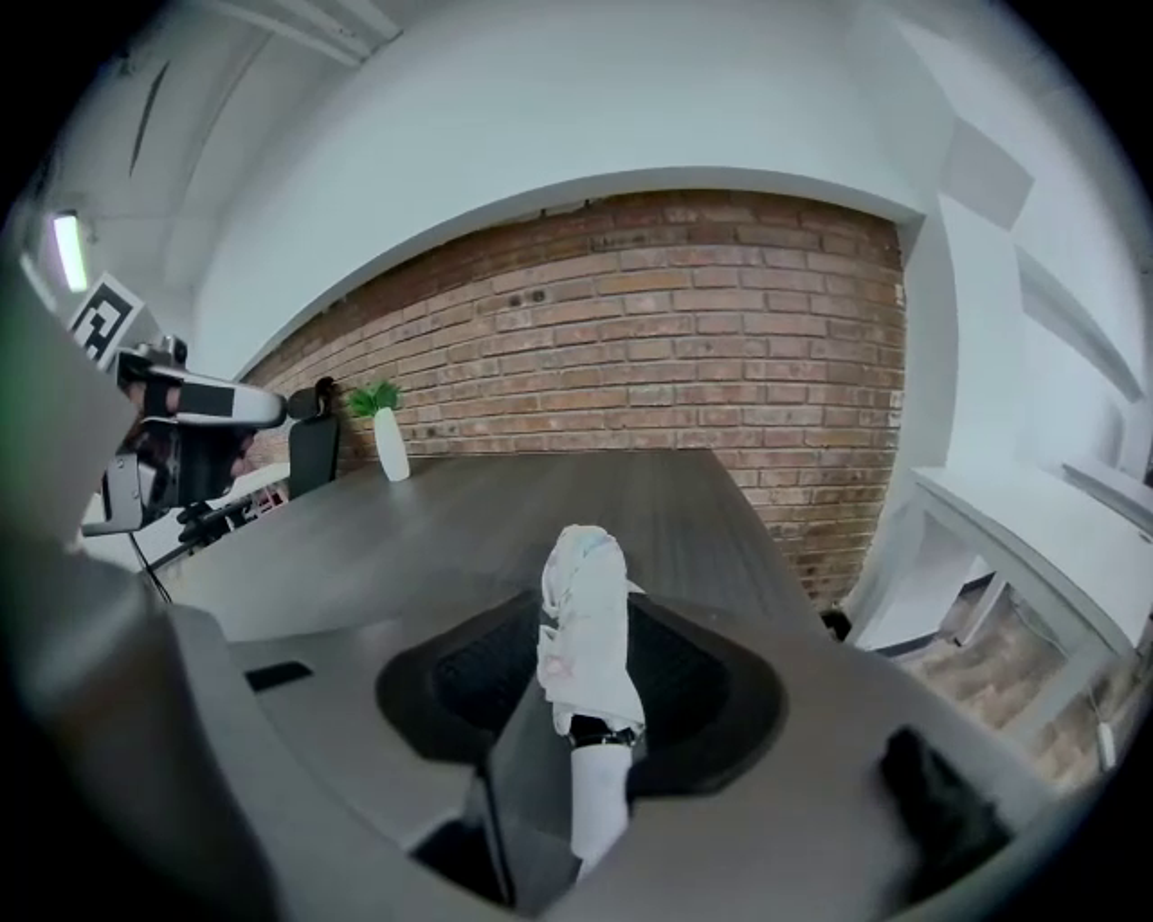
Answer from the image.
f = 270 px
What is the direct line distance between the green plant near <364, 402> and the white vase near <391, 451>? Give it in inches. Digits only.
6.1
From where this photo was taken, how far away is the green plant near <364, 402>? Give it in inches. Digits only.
24.4
